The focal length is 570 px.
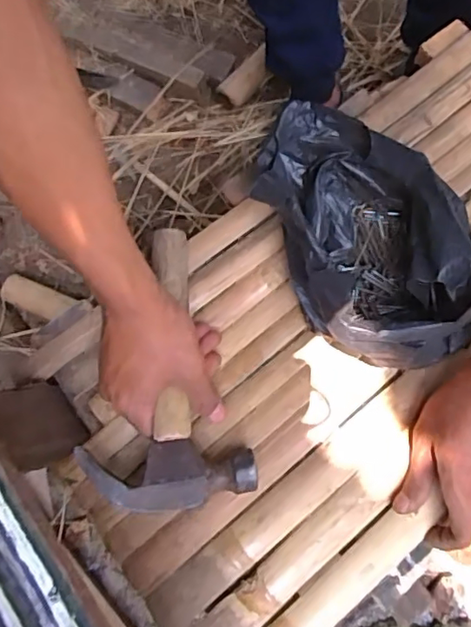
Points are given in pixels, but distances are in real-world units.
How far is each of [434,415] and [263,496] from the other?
148 mm

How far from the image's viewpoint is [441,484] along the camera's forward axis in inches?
16.66

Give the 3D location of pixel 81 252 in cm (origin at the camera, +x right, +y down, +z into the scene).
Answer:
(-9.4, -4.2, 37.7)

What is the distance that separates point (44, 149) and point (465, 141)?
1.211 feet

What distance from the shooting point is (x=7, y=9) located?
10.87 inches

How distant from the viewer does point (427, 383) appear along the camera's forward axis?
0.46 m

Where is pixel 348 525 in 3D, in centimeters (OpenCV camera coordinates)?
(9.1, 15.9, 45.7)

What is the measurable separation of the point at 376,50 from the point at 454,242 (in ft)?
2.51

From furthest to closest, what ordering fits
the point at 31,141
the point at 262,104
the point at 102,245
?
the point at 262,104 > the point at 102,245 > the point at 31,141

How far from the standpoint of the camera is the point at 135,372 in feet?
1.42

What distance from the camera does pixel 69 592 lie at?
350mm

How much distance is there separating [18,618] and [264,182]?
1.025 feet

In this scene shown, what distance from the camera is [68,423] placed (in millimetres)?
496

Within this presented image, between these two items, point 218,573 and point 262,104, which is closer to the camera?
point 218,573

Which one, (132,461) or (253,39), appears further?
(253,39)

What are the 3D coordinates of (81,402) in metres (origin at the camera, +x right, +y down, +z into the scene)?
(-0.120, 0.067, 0.508)

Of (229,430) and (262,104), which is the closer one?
(229,430)

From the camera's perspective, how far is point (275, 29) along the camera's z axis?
2.515ft

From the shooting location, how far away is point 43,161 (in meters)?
0.33

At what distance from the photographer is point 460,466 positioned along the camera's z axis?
405 millimetres

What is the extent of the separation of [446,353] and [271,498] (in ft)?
0.58

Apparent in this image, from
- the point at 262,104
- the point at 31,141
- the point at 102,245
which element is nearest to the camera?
the point at 31,141

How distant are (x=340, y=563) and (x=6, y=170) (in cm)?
35.8
